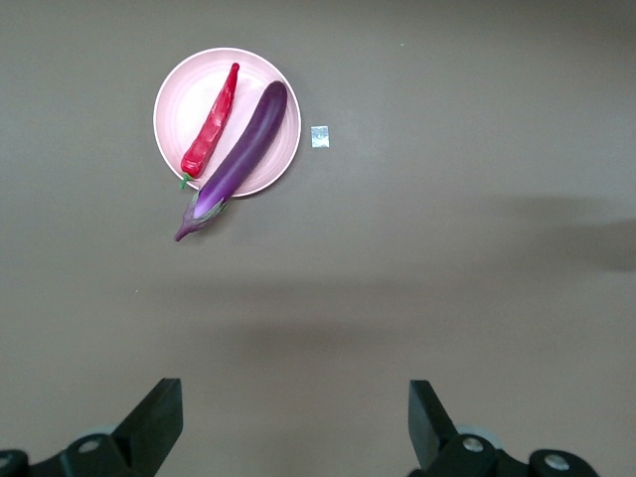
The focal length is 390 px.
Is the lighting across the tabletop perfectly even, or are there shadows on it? The lighting is uneven, with soft dark shadows across the surface.
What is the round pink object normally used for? Serving or holding food
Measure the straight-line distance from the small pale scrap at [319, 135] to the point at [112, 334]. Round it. 0.42 metres
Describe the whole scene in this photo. A pink plate holding a red chili pepper and a purple eggplant sits on a plain greyish surface, with a small pale shiny square beside it. Two dark gripper fingers reach in from the bottom edge. The rest of the surface is mostly empty.
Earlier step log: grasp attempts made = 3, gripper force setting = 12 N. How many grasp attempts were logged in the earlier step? 3 attempts
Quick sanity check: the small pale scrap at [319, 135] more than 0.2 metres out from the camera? Yes
